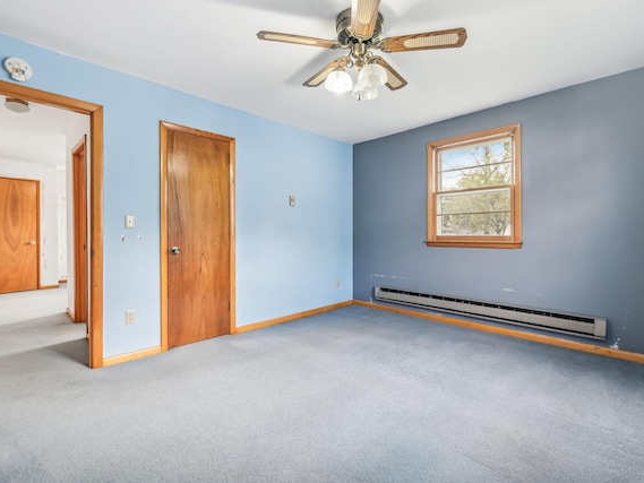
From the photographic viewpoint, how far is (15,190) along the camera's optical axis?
20.1 ft

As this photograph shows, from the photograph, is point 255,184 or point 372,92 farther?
point 255,184

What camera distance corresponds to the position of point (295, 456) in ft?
5.17

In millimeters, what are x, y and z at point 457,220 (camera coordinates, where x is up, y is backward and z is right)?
(268, -3820, 1695)

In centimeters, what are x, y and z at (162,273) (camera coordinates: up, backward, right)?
(-30, -305, -150)

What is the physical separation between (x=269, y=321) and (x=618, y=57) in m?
4.17

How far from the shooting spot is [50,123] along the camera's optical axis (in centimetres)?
402

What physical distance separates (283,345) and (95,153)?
2364 mm

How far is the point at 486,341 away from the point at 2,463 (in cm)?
360

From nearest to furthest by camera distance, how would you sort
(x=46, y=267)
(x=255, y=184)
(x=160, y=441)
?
(x=160, y=441)
(x=255, y=184)
(x=46, y=267)

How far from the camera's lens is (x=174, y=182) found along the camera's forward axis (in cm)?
314

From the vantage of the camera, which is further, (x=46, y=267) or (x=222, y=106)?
(x=46, y=267)

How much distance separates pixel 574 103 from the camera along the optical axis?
2.88 m

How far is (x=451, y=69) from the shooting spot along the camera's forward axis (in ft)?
8.57

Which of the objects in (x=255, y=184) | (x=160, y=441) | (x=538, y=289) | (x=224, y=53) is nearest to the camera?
(x=160, y=441)

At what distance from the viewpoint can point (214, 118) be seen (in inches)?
134

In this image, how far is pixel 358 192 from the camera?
4902mm

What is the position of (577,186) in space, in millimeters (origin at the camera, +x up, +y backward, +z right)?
(530, -2876, 2446)

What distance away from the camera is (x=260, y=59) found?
2541 mm

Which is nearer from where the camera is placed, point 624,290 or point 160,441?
point 160,441

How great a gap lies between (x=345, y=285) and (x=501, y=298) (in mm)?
2232

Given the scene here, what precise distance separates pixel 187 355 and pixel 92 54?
2.60m

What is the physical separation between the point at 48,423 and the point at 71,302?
2943 mm
